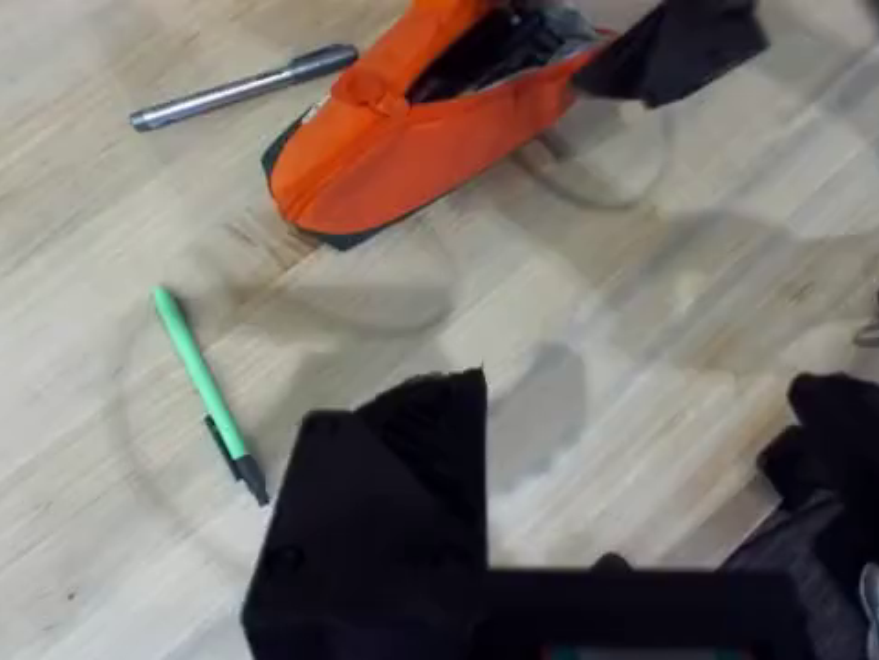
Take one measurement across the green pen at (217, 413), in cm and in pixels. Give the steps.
Actual size ≈ 14.4 cm
Edge pixels: (157, 288), (261, 504)
Apparent size = √((261 − 157)² + (504 − 288)²) = 240 px
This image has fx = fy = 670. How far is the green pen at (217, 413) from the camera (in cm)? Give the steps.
Distance = focal length × actual size ÷ apparent size = 670 × 14.4 ÷ 240 = 40.2 cm
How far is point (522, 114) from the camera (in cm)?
39.6
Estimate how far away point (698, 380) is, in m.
0.497
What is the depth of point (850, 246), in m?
0.536
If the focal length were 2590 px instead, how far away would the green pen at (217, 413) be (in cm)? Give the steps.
Distance = focal length × actual size ÷ apparent size = 2590 × 14.4 ÷ 240 = 155.4 cm
